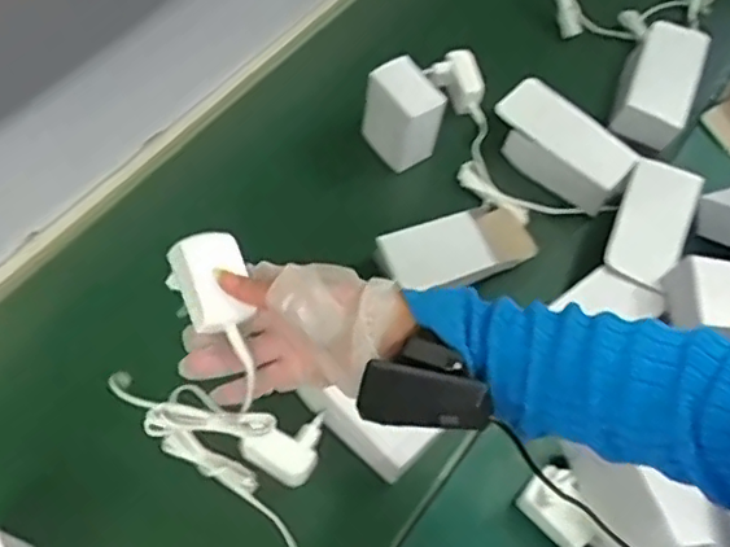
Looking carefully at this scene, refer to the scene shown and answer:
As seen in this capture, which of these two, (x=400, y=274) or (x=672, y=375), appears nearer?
(x=672, y=375)

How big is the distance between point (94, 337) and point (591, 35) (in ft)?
2.157

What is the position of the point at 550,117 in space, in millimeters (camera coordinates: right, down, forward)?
(197, -166, 804)

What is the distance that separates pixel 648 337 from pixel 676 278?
0.949 feet

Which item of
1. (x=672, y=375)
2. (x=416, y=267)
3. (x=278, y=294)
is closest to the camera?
(x=672, y=375)

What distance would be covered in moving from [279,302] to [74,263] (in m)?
0.395

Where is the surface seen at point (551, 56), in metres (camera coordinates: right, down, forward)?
(0.229, -0.267, 0.928)

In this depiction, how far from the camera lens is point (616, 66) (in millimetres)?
911

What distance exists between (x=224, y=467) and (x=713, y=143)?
61.5cm

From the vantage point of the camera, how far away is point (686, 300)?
66.9 centimetres

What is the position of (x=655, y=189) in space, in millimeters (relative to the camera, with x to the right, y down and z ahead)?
(283, -81, 735)

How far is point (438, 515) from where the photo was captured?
0.622 meters

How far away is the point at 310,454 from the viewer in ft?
1.972

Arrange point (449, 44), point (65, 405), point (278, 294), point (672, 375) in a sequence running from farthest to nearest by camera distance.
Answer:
point (449, 44) > point (65, 405) > point (278, 294) > point (672, 375)

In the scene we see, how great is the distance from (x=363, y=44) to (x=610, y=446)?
0.583 meters

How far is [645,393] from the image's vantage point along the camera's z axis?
0.389m

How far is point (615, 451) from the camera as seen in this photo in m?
0.416

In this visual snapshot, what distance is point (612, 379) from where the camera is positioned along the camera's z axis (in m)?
0.395

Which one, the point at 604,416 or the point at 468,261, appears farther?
the point at 468,261

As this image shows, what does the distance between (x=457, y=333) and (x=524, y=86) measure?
1.512 ft

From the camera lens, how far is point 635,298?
0.680m

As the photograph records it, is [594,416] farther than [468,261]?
No

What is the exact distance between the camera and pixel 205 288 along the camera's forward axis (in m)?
0.468
